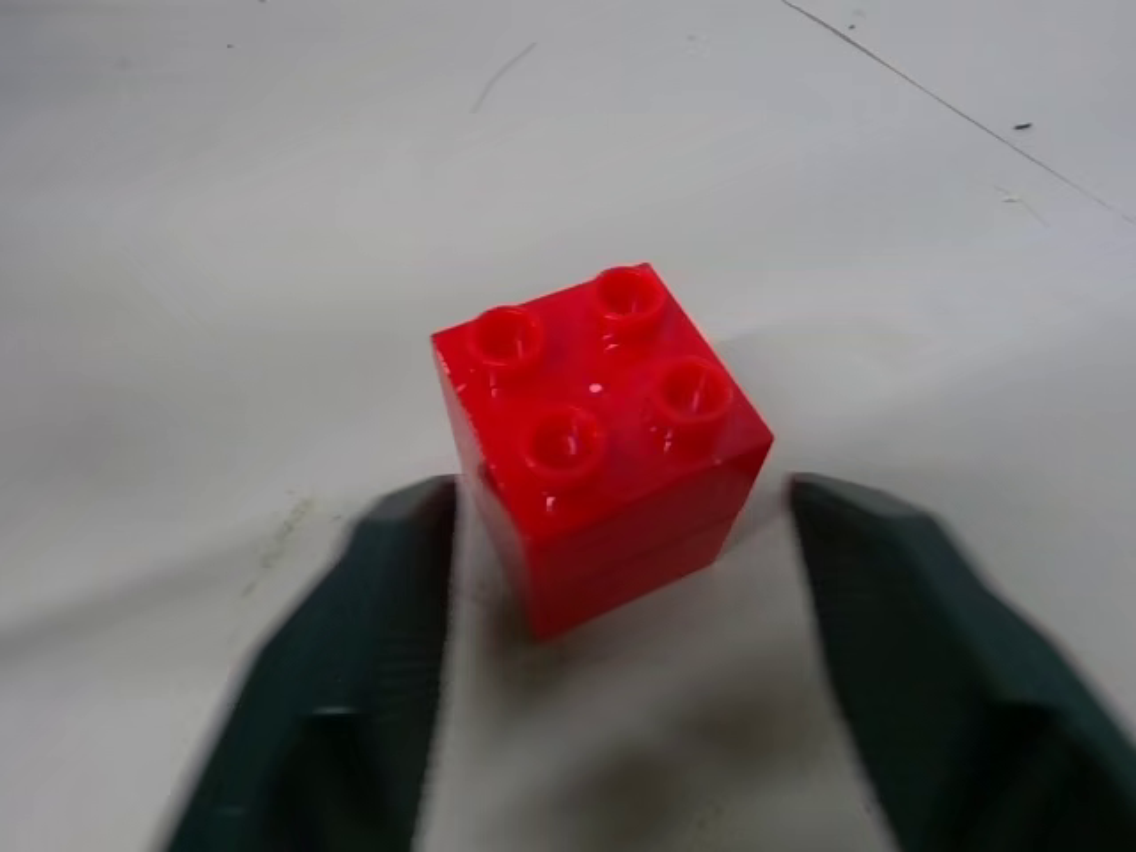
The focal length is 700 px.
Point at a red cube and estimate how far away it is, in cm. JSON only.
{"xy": [602, 441], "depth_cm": 7.8}
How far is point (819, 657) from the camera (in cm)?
9.7
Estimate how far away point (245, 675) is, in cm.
6.5
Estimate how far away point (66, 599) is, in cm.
10.5
